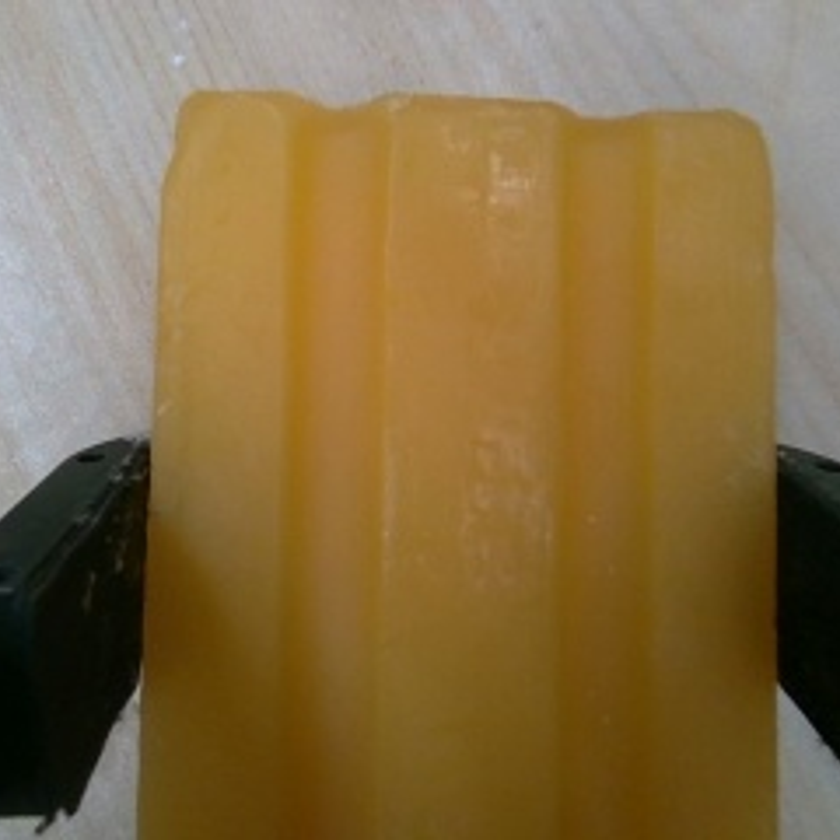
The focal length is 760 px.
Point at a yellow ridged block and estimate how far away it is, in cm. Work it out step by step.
Pixel: (460, 603)
Edges: (155, 467), (771, 467)
Apparent size = 771 - 155 = 616 px
True size ≈ 6.6 cm
Distance from the camera = focal length × true size / apparent size = 760 × 6.6 / 616 = 8.1 cm
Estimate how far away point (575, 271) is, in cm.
8.0
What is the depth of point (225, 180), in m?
0.08
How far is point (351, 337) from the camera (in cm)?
7.9
